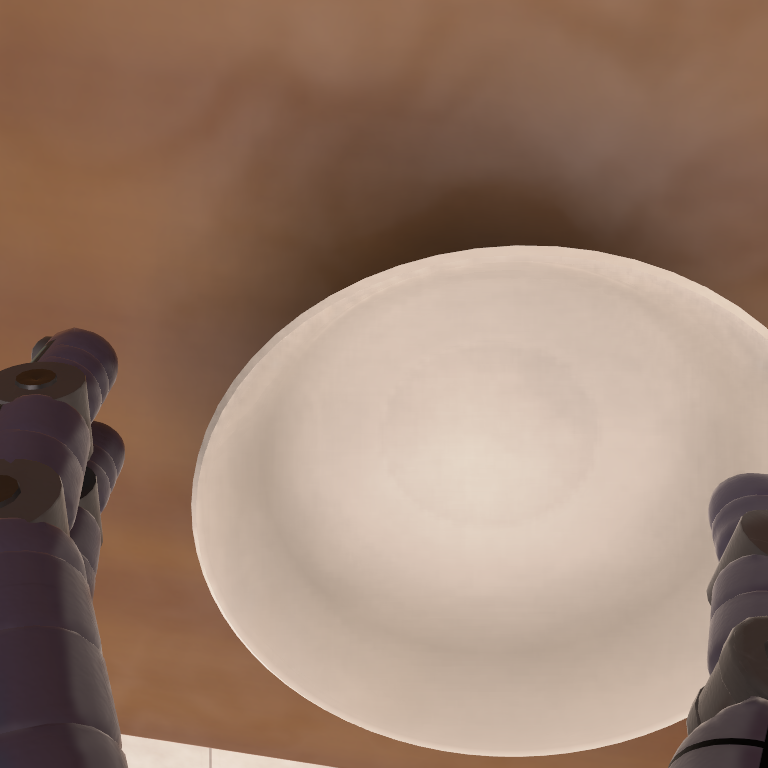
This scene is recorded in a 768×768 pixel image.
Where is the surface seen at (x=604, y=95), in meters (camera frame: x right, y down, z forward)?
(0.041, -0.053, 0.117)

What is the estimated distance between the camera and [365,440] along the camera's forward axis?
0.145 meters

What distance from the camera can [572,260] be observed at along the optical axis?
0.085 meters

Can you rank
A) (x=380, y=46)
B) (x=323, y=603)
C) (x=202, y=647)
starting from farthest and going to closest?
(x=202, y=647), (x=323, y=603), (x=380, y=46)

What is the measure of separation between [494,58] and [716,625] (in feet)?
0.325

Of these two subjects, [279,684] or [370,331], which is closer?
[370,331]

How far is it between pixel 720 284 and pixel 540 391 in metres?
0.043

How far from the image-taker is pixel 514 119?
12.0 centimetres

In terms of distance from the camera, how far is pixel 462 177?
0.411 ft

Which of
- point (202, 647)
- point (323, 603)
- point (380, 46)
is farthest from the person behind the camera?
point (202, 647)

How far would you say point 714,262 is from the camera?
129mm

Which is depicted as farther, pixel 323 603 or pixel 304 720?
pixel 304 720

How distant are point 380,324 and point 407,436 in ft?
0.102

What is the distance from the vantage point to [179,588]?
18.3cm

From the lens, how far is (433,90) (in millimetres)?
119

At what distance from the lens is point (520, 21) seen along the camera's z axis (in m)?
0.112

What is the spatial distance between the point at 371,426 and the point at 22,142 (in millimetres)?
94

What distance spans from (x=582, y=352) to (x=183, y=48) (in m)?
0.098

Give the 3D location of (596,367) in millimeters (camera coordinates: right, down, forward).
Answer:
(44, -3, 132)

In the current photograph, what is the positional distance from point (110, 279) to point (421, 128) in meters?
0.076

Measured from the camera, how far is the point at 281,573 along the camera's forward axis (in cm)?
13.6

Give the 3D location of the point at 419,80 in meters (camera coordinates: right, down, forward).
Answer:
(0.007, -0.057, 0.118)
